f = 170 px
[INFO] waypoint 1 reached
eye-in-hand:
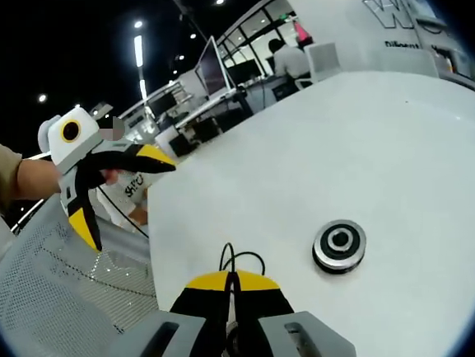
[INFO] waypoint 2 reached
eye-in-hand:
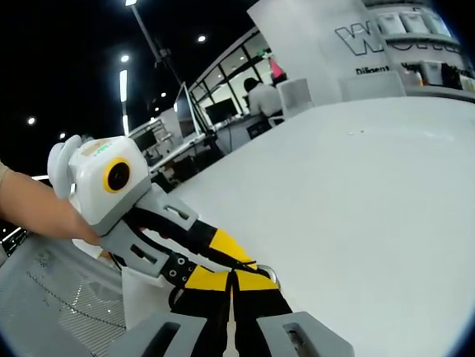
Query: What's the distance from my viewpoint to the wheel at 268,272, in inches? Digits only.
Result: 5.2
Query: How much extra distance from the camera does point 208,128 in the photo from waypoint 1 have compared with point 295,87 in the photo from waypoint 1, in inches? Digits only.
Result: 47.1
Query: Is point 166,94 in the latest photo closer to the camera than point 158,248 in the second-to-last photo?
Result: No
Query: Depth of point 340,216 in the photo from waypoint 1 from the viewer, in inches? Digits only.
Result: 5.6
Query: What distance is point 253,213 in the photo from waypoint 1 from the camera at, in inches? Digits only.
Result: 7.9
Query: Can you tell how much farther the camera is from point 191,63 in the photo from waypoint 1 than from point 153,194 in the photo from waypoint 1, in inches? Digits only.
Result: 140.9
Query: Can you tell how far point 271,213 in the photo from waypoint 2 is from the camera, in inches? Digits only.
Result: 9.4
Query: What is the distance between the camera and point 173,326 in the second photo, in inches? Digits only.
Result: 1.7
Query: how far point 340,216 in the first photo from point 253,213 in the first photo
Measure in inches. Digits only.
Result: 3.8
